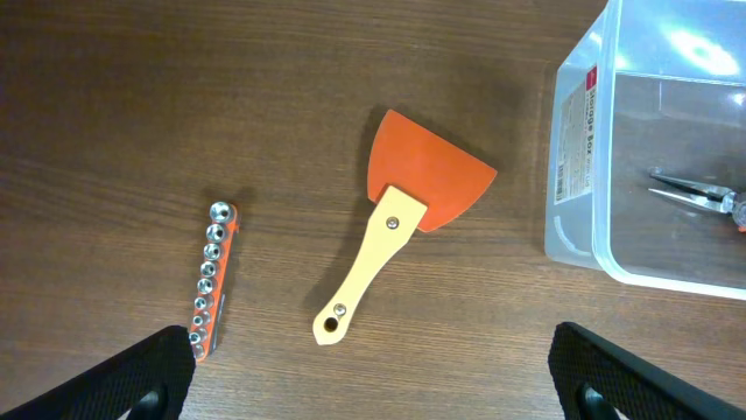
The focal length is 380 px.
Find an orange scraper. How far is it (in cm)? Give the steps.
Location: (428, 180)
Edges: (324, 344), (443, 140)
Size in the image = sqrt((443 - 324)**2 + (344 - 140)**2) = 236 px
Real size ~ 17.9 cm
Distance from the camera = focal length * real size / size in the image = 380 * 17.9 / 236 = 28.8 cm
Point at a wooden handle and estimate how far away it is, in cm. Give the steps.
Location: (398, 215)
Edges: (322, 344), (408, 196)
Size in the image = sqrt((408 - 322)**2 + (344 - 196)**2) = 171 px
Real size ~ 12.7 cm
Distance from the camera = focal length * real size / size in the image = 380 * 12.7 / 171 = 28.2 cm
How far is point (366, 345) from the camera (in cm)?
29.0
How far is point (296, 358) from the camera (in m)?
0.29
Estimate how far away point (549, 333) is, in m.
0.29
